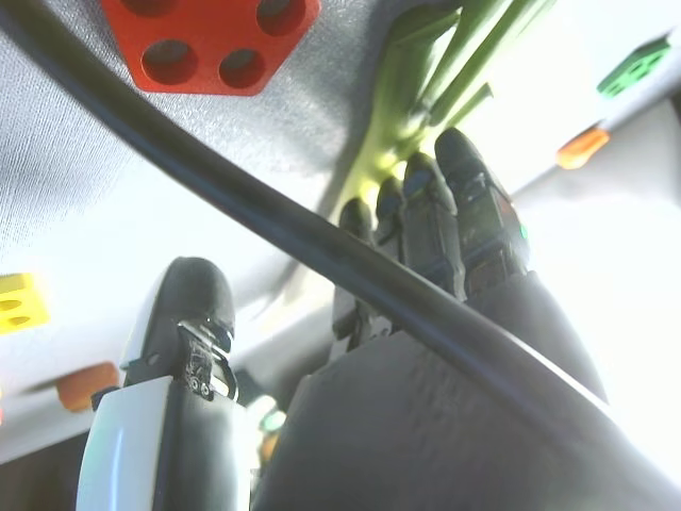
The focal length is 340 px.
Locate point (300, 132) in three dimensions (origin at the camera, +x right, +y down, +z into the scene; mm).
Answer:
(-25, -54, 141)

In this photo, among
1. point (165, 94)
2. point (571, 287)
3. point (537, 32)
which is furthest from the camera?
point (571, 287)

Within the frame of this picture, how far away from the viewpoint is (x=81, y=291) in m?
0.175

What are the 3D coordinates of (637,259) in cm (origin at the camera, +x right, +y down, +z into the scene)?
(35.9, -0.8, 44.3)

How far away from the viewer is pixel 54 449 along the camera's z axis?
564 millimetres

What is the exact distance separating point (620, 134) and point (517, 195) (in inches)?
5.40

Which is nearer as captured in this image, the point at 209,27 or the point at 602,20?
the point at 209,27

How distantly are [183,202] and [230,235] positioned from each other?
0.160 ft

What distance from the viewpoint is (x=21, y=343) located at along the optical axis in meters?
0.195

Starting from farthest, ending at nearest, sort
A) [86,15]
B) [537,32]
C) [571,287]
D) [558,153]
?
[571,287] > [558,153] > [537,32] > [86,15]

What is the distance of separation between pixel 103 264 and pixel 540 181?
19.48 inches

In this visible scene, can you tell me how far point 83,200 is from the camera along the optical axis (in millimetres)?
121

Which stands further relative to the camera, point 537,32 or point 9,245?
point 537,32

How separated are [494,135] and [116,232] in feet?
0.778

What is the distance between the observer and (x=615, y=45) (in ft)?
0.674

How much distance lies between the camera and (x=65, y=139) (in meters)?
0.097

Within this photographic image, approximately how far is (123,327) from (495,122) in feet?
0.967

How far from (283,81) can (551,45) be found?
14.4 cm

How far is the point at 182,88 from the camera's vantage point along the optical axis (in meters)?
0.090

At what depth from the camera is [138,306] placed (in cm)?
22.6

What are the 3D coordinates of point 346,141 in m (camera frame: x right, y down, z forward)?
(-0.007, -0.058, 0.162)

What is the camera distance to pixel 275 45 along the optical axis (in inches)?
3.61

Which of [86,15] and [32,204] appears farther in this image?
[32,204]
